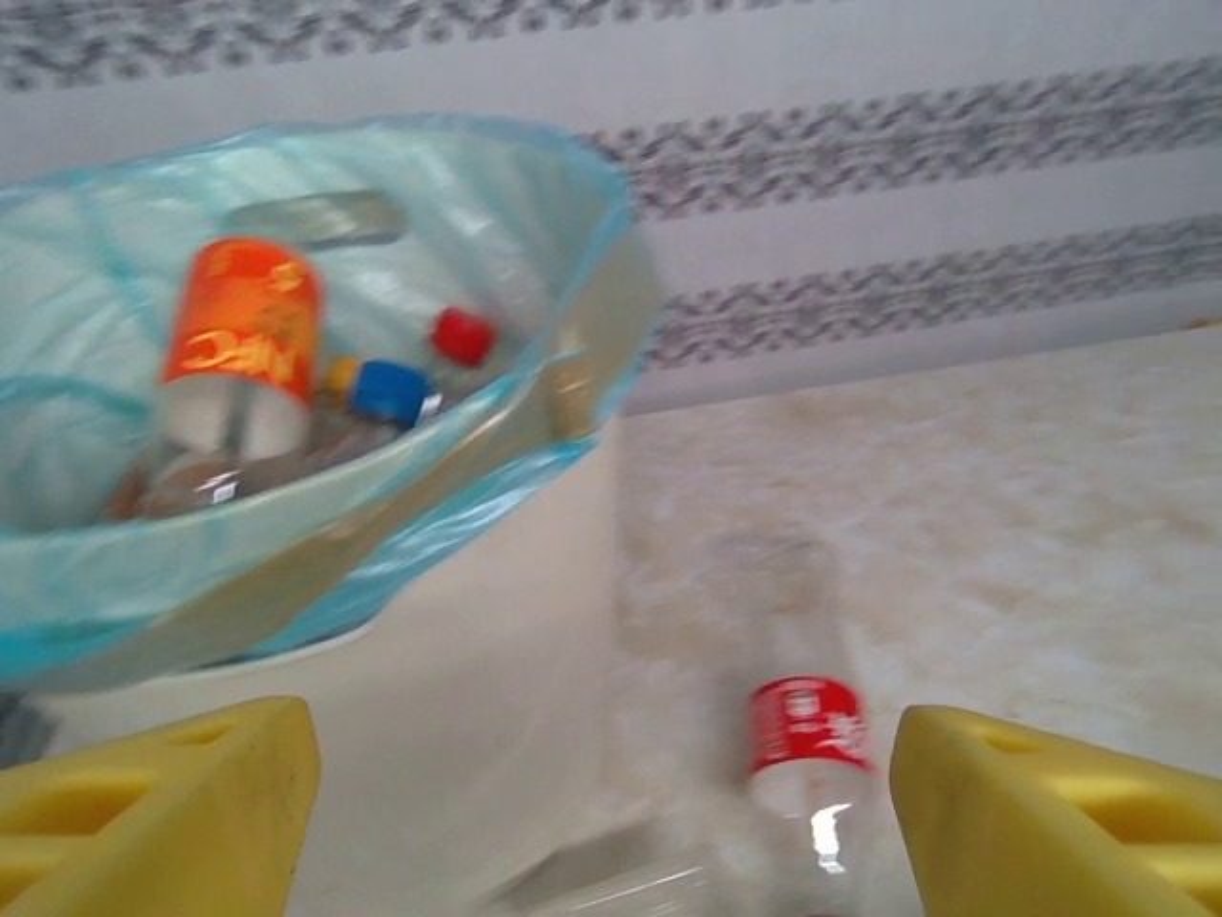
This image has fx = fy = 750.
Question: Suppose a light puff of air blows the orange-label bottle at [252, 295] slightly toward the camera's left. Do the orange-label bottle at [252, 295] and the red cap at [464, 335] end up closer together or further apart?
a) closer together
b) further apart
Answer: b)

Question: Could the robot's hand less easily wrap fully around the red cap at [464, 335] than around the orange-label bottle at [252, 295]?
a) yes
b) no
Answer: b)

Question: If a lid made to fit the orange-label bottle at [252, 295] were put over the red cap at [464, 335], would it be too small?
a) no
b) yes
Answer: a)

Question: With x increasing rightward in the image, would sorting the list [the orange-label bottle at [252, 295], the red cap at [464, 335]] by ascending x leave it unchanged?
a) no
b) yes
Answer: b)

